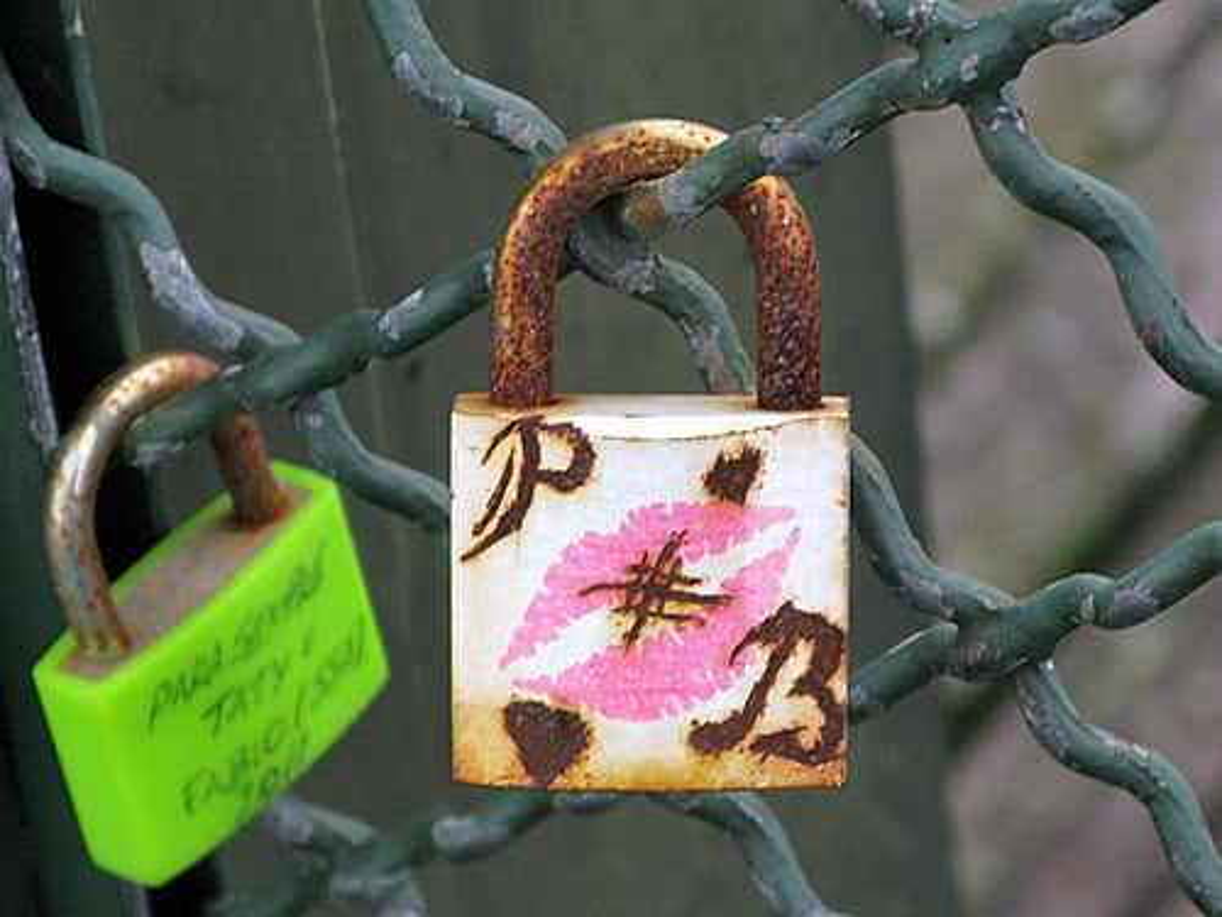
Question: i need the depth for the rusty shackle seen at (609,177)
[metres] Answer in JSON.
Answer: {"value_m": 0.244}

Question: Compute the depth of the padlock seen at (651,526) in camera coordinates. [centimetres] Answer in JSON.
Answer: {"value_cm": 24.7}

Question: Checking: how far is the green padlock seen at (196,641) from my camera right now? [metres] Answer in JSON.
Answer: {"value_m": 0.283}

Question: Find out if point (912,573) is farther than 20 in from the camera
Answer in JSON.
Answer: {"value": false}

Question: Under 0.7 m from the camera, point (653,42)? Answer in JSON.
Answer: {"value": true}

